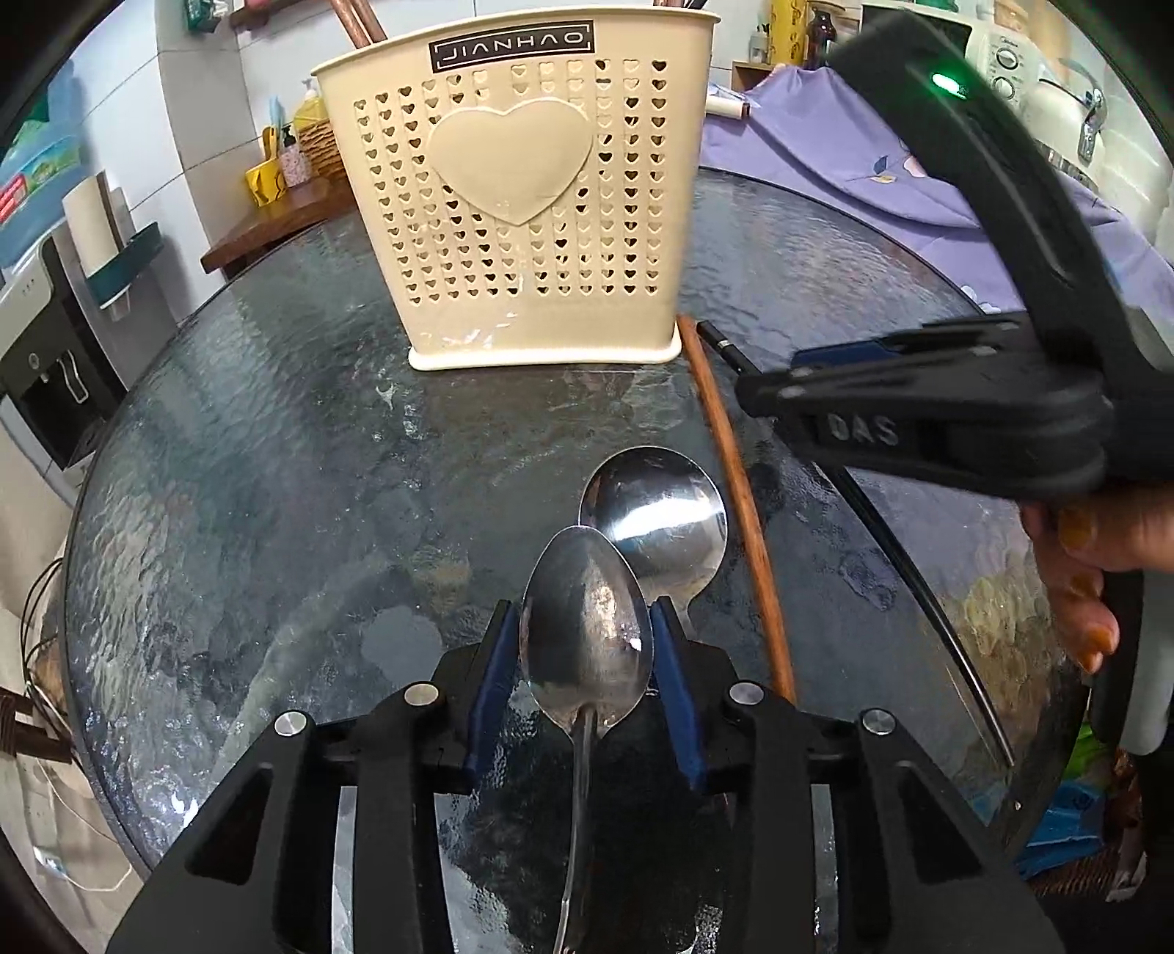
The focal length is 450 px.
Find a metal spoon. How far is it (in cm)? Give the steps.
Position in the image: (662, 511)
Opposite edges: (609, 458), (711, 580)
Span in pixels = √((711 − 609)² + (580 − 458)²) = 159 px
Real span ≈ 4.9 cm
Distance from the camera = focal length × real span / span in pixels = 450 × 4.9 / 159 = 13.9 cm
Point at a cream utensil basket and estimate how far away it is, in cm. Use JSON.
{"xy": [519, 157], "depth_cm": 12.2}
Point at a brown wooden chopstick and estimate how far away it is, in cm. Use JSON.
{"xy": [706, 385], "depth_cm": 18.4}
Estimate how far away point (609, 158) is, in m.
0.125
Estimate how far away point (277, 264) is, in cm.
35.6
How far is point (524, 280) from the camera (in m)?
0.168
